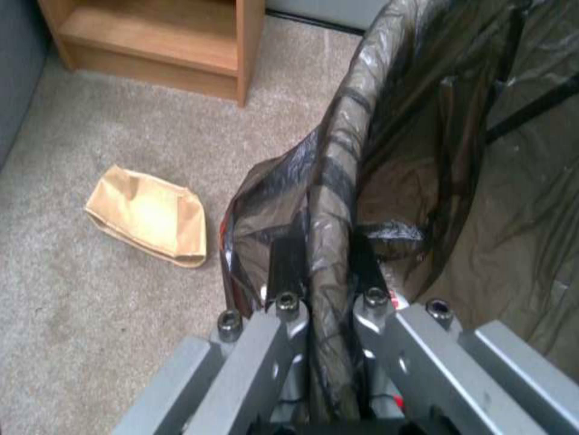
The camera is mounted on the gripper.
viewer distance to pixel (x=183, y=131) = 62.2 cm
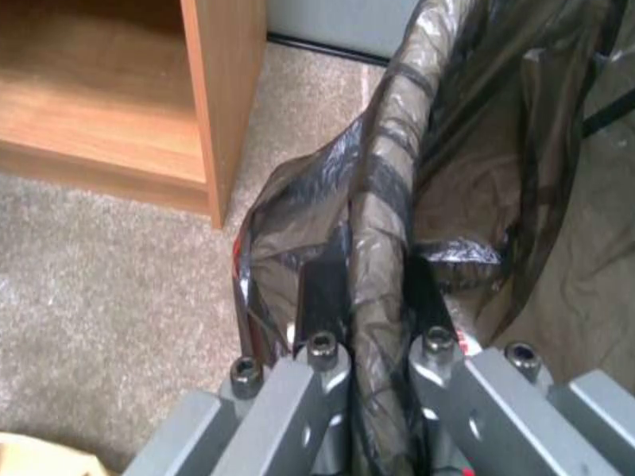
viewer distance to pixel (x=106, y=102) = 50.8 cm
